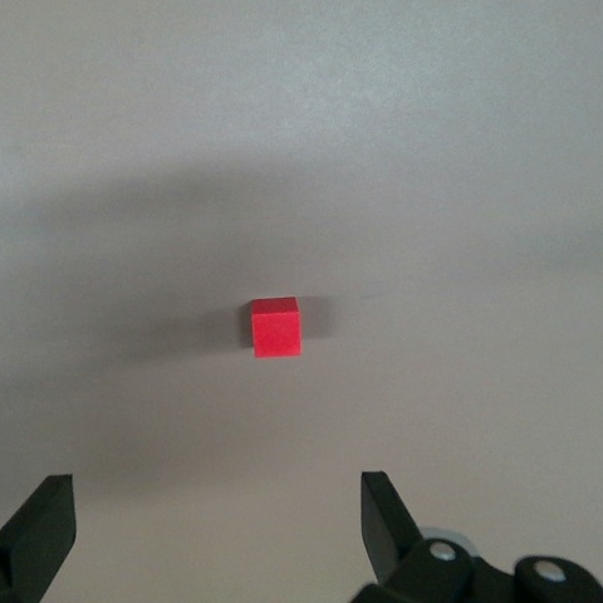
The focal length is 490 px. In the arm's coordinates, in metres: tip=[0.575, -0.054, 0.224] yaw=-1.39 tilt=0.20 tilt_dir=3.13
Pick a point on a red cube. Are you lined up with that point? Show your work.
Red cube: at (274, 317)
Spot straight below the gripper: (244, 287)
Gap right in the picture ~ 0.024 m
Gap up in the picture ~ -0.014 m
Picture right, in the arm's axes = (cos(yaw), sin(yaw)) = (cos(-1.39), sin(-1.39)) = (0.180, -0.984)
Picture up, in the arm's axes = (-sin(yaw), cos(yaw)) = (0.984, 0.180)
Move = gap right * picture right + gap up * picture up = 0.024 * (0.180, -0.984) + (-0.014) * (0.984, 0.180) = (-0.009, -0.026) m
New position = tip + move = (0.575, -0.054) + (-0.009, -0.026) = (0.566, -0.080) m
Distance to move = sqrt((-0.009)**2 + (-0.026)**2) = 0.028 m
Lined up (within 0.02 m)? 0.028 >= 0.02, so no
